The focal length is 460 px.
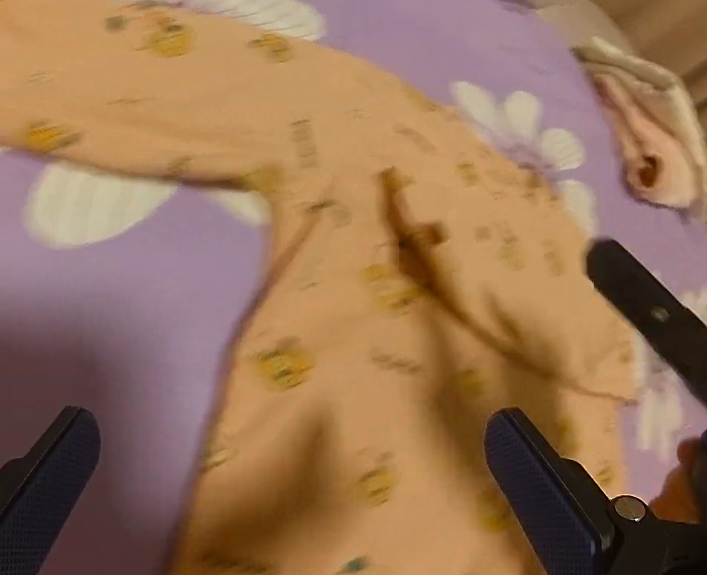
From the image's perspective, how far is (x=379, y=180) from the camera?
0.25 m

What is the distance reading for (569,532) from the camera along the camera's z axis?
0.07m

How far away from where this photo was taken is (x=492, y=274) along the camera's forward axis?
0.28 metres

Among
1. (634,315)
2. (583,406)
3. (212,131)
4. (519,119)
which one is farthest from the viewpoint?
(519,119)

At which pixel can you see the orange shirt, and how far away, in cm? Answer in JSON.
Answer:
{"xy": [372, 437], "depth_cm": 18.9}

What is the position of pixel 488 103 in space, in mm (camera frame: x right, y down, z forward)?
(137, -179, 413)

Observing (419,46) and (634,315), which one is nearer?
(634,315)

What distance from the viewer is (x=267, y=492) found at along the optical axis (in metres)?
0.15

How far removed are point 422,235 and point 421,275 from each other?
0.88 inches

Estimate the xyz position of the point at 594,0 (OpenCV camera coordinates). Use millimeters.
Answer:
(728, -808, 998)

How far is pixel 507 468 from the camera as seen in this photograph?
0.10m

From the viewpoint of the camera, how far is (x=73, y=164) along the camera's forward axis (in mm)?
156

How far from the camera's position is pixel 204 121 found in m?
0.20

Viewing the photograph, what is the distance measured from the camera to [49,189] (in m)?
0.15

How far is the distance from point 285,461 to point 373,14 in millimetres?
359

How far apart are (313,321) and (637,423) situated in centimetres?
38.4

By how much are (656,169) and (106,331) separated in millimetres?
636

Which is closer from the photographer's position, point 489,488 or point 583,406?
point 489,488
